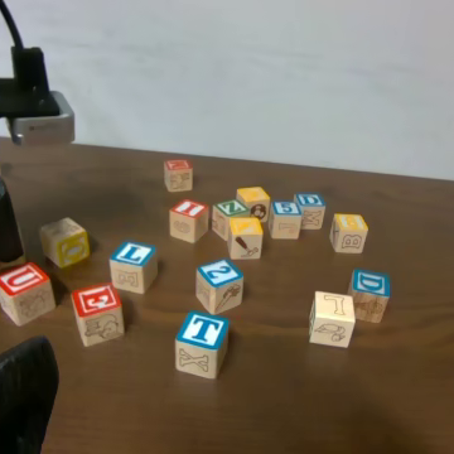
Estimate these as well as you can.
From the wrist camera view, how far is the cube @ (201,344) from the fingertips? No need to be exact.
Answer:
7 in
From fingertips to the red-lettered block @ (96,302), what's the distance? No need to be exact.
Answer:
9 in
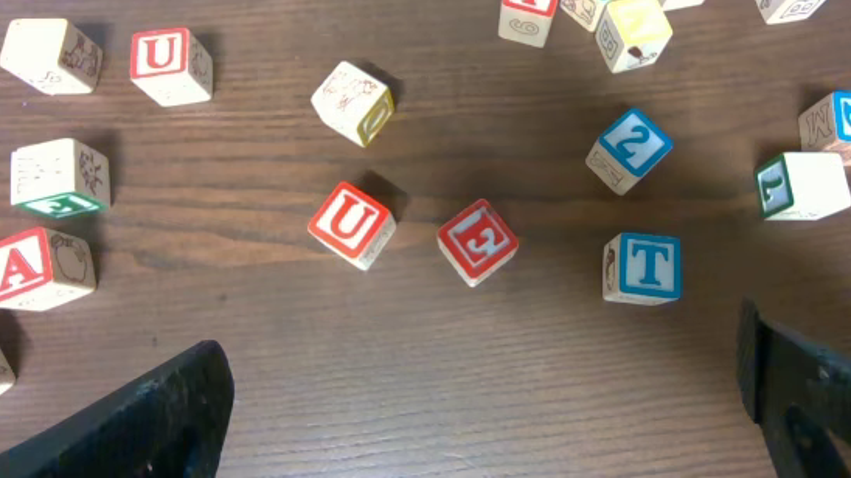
From the wrist camera view, how far is the red-lettered block @ (479,244) from the fingertips? No need to be exact.
Answer:
6 in
From fingertips to the cube @ (52,56), what's the distance? No need to be exact.
Answer:
12 in
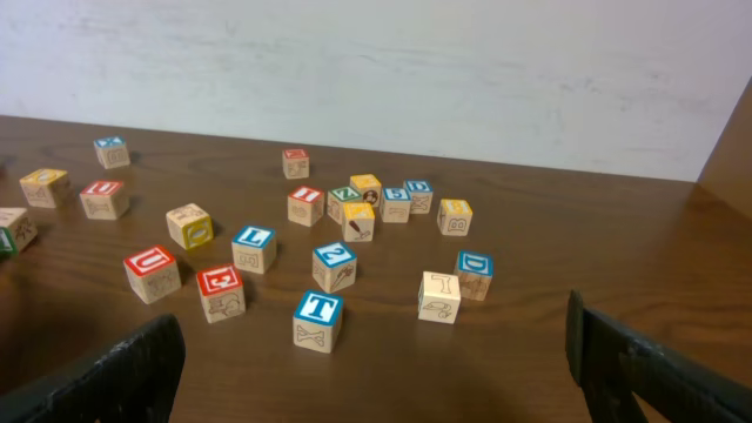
From the wrist camera view, how far is the cube @ (317,319) from the fingertips? No need to be exact.
Answer:
7 in
From fingertips to the red-lettered block @ (149,266), what's the distance? No need to be exact.
Answer:
11 in
